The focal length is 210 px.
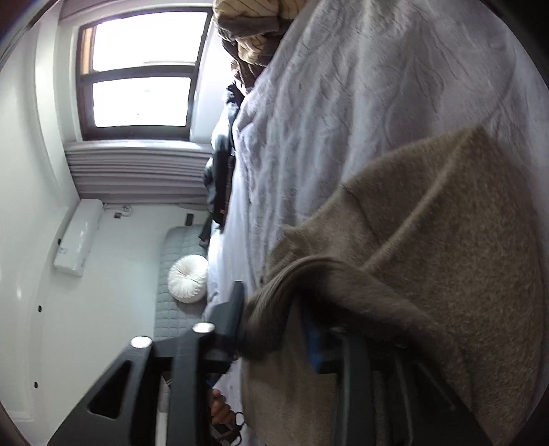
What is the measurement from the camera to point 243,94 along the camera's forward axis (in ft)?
2.35

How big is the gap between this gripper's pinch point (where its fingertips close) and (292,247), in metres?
0.10

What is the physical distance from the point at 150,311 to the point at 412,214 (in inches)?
77.19

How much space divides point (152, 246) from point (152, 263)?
20.7 cm

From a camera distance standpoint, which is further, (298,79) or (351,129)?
(298,79)

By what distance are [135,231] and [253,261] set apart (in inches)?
84.11

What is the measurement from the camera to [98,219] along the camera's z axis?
1.85 metres

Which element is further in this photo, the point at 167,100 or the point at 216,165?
the point at 167,100

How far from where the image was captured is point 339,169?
15.6cm

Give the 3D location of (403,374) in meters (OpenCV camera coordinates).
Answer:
(0.047, 0.049, 0.051)

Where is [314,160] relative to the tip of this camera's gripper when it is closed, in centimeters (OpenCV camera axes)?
(4.0, -10.6, 5.7)

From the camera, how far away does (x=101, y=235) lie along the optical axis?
1795 millimetres

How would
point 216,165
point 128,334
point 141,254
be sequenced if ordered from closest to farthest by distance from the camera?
point 216,165, point 128,334, point 141,254

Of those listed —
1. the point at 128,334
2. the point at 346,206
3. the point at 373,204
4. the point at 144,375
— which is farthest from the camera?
the point at 128,334

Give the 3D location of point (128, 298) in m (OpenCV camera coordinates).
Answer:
(-1.278, 0.580, 1.536)

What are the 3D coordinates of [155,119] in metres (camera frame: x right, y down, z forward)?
(-1.135, -1.135, 1.657)

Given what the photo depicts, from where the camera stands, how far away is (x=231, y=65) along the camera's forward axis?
1.987 feet

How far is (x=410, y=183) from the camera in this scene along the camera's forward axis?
85mm

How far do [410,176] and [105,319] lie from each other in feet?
6.88

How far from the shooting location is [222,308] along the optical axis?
0.306 feet

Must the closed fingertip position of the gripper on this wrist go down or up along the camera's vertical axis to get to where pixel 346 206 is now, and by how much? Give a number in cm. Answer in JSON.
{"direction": "up", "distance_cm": 5.5}

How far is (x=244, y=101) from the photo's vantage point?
0.56 metres

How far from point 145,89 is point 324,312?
2.21m

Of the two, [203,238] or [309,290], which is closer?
[309,290]

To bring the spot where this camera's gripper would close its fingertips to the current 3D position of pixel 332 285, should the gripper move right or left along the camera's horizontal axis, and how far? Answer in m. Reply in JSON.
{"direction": "right", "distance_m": 0.025}

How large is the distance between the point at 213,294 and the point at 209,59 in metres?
1.67

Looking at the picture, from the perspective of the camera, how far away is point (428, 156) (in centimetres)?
7.2
